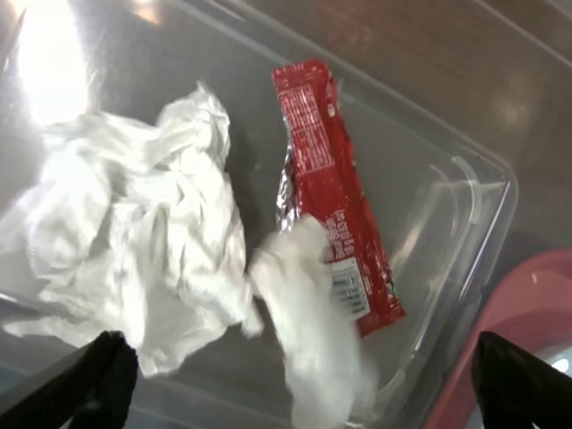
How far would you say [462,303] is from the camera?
0.205 meters

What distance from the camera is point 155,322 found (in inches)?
5.96

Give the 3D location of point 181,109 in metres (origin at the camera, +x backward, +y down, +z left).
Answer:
(-0.161, -0.043, 0.043)

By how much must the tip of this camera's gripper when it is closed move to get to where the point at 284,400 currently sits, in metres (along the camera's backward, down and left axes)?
(-0.106, 0.063, 0.005)

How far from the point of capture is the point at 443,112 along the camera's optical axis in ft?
0.673

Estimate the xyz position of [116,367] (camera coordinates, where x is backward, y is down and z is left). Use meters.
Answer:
(-0.089, 0.035, 0.038)

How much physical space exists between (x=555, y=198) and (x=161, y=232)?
22.2 cm

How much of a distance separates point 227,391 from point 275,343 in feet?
0.109

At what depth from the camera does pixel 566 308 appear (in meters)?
0.227

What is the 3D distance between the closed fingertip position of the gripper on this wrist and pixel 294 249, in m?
0.069

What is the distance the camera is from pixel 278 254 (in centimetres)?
15.8

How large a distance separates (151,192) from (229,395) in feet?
0.360

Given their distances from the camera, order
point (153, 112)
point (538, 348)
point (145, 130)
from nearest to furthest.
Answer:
point (145, 130) → point (153, 112) → point (538, 348)

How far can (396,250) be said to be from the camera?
0.662ft

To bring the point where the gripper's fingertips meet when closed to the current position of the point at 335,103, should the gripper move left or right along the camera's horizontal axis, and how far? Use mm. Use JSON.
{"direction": "right", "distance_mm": 19}

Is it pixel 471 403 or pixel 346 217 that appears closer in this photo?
pixel 346 217

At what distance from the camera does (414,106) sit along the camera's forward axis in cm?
19.9

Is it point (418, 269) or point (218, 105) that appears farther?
point (418, 269)

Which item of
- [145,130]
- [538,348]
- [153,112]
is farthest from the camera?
[538,348]

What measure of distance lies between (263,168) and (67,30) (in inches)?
3.99

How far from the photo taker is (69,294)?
0.155 m

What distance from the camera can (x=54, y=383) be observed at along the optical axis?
6.9 centimetres

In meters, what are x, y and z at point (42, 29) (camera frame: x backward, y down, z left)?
(-0.165, -0.077, 0.101)

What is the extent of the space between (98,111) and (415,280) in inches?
6.81

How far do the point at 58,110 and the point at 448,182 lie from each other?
18.9cm

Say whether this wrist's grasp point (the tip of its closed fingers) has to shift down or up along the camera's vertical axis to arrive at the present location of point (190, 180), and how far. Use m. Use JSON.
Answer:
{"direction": "up", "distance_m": 0.048}

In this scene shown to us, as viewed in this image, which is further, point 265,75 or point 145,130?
point 265,75
